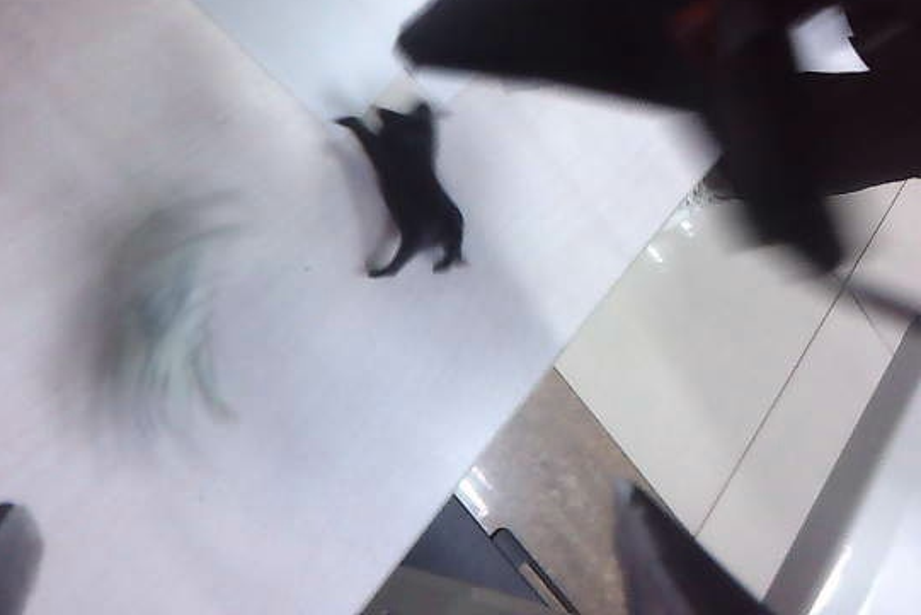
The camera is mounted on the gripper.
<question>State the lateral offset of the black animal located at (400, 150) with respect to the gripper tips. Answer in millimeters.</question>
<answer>11 millimeters right or so.</answer>
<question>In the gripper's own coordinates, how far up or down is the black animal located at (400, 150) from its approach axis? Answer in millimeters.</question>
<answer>It's 29 millimeters down in the gripper's frame.</answer>
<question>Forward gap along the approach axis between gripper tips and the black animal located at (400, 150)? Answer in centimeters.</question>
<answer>I'd say 17.1 centimeters.</answer>
